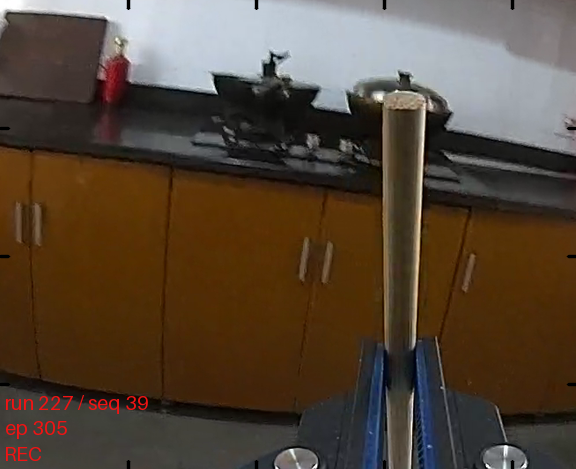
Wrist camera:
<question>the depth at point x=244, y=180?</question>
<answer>4.2 feet</answer>
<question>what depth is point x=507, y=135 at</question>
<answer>6.0 feet</answer>
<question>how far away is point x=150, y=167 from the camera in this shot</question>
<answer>4.1 feet</answer>
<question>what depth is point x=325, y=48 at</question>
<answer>5.7 feet</answer>
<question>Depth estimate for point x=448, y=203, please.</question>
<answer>4.3 feet</answer>
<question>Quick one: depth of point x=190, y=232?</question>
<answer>4.3 feet</answer>
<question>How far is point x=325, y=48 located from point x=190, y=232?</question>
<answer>2.7 feet</answer>
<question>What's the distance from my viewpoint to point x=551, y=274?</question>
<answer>4.6 feet</answer>
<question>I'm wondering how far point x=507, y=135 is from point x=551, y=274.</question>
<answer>2.1 feet</answer>
